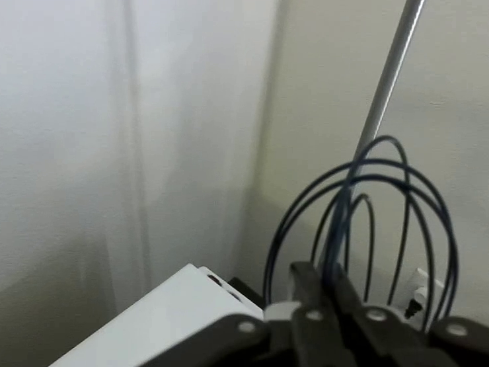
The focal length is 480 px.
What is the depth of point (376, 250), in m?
0.969
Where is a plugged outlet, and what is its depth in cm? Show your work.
Position in the image: (414, 289)
Edge pixels: (400, 286), (427, 304)
Apparent span = √((427 − 400)² + (304 − 286)²) = 32 px
Physical span ≈ 6.0 cm
Distance = focal length × physical span / apparent span = 480 × 6.0 / 32 = 90.0 cm
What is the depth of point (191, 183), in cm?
94.4
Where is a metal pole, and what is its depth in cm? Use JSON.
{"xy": [376, 113], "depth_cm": 47.7}
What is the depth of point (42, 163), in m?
0.648
